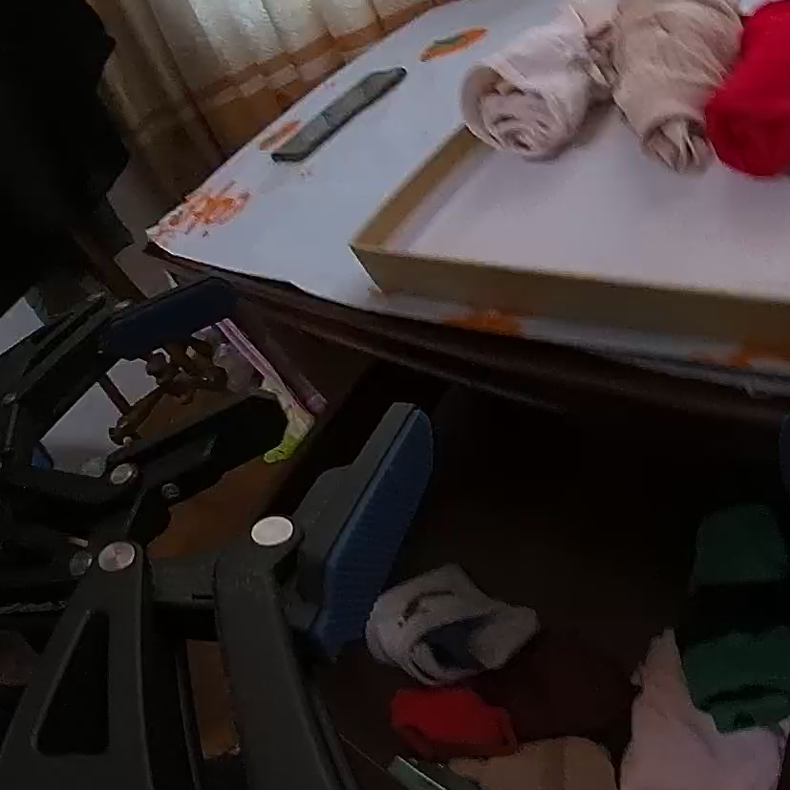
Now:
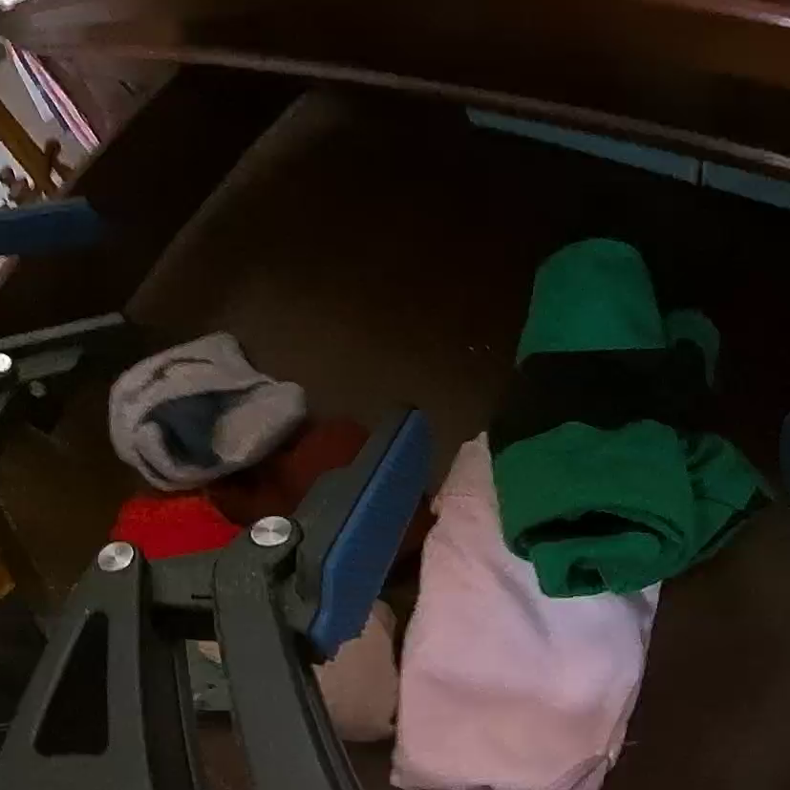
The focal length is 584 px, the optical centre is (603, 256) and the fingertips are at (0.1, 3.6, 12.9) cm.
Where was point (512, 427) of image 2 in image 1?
[691, 633]
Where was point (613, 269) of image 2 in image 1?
[753, 524]
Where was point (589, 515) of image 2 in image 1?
[745, 687]
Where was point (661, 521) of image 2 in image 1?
[789, 685]
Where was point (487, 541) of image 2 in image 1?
[680, 704]
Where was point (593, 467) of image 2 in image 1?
[747, 657]
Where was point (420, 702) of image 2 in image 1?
out of view
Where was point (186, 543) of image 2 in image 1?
[459, 721]
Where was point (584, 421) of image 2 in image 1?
[740, 631]
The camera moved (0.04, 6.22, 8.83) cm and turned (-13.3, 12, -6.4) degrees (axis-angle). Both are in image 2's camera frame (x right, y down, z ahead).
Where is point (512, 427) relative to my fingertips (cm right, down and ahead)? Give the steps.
In image 1: (691, 633)
Lens distortion: too large to triangulate
Depth by eye ≈ 16.2 cm
Right of the camera ≈ -2.6 cm
Down from the camera ≈ 4.9 cm
Offset = (right, down, depth) - fingertips = (-2.6, 4.9, 16.2) - (0.1, 3.6, 12.9) = (-2.7, 1.3, 3.3) cm
Between the fingers? no
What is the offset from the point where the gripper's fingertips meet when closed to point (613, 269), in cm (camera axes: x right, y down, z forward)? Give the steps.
In image 1: (753, 524)
Lens distortion: too large to triangulate
Depth by eye ≈ 18.3 cm
Right of the camera = (x - centre x) * depth / focal length = (613 - 603) * 18.3 / 584 = 0.3 cm
Down from the camera = (y - centre y) * depth / focal length = (269 - 256) * 18.3 / 584 = 0.4 cm
Offset = (right, down, depth) - fingertips = (0.3, 0.4, 18.3) - (0.1, 3.6, 12.9) = (0.2, -3.2, 5.4) cm
Between the fingers? no
